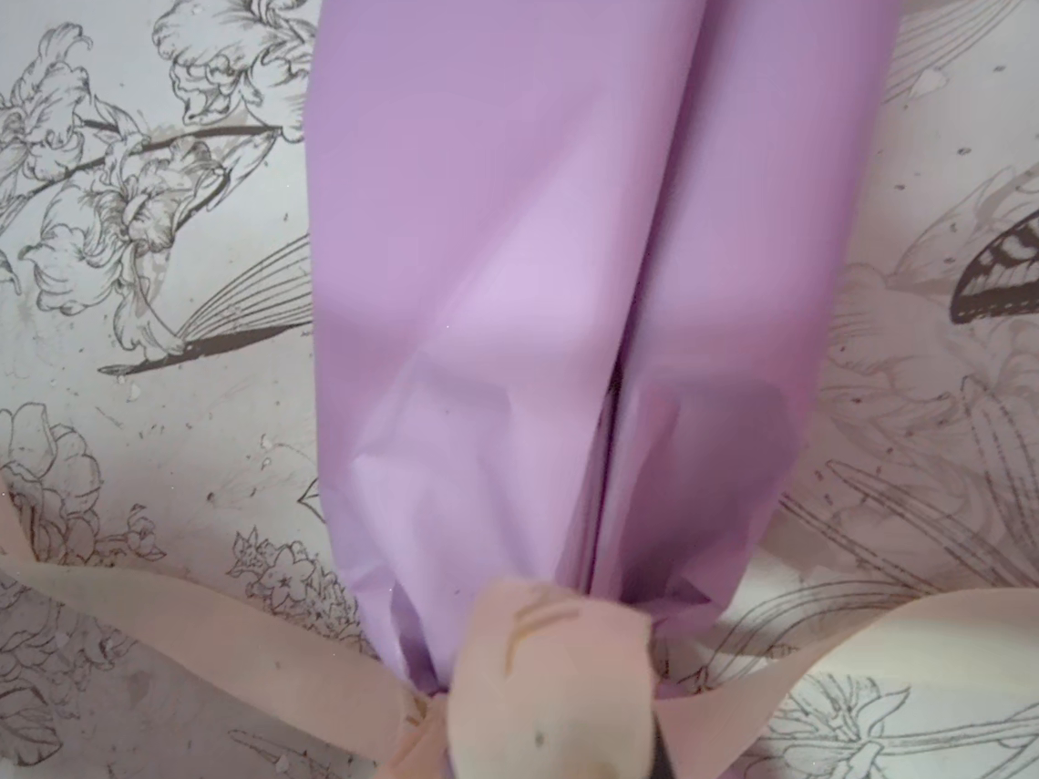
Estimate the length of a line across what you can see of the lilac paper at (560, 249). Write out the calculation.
True size ≈ 12.3 cm
Edge pixels: (310, 202), (831, 300)
Size in the image = √((831 - 310)² + (300 - 202)²) = 530 px
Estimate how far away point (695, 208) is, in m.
0.129
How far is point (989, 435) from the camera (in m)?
0.162
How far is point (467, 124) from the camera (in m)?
0.130
